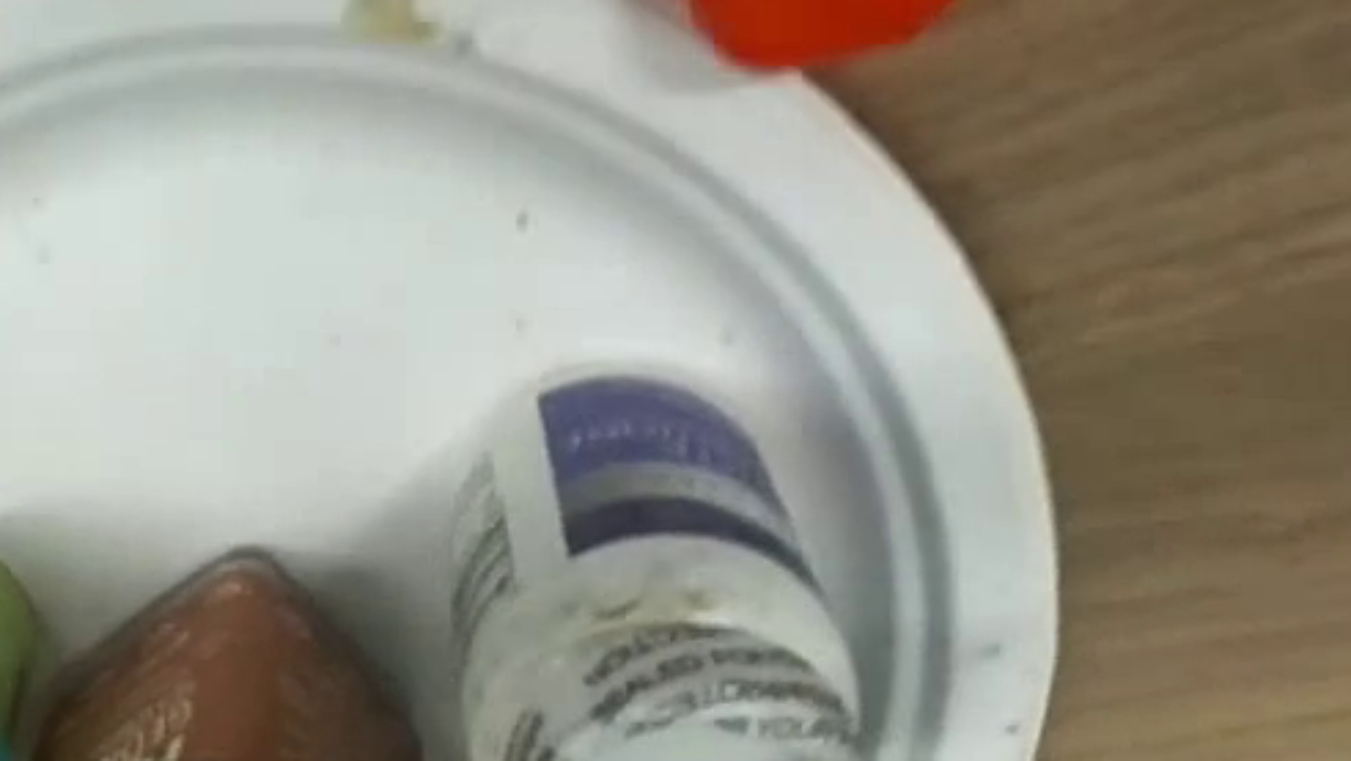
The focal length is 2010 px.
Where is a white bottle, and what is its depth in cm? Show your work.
Location: (657, 677)
Edge pixels: (463, 708), (843, 645)
Span in pixels = √((843 − 463)² + (708 − 645)²) = 385 px
Physical span ≈ 4.4 cm
Distance = focal length × physical span ÷ span in pixels = 2010 × 4.4 ÷ 385 = 23.0 cm
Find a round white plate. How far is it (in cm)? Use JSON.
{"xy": [94, 265], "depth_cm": 27.1}
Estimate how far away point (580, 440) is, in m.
0.26
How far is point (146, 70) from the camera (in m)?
0.25
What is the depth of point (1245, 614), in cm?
30.4
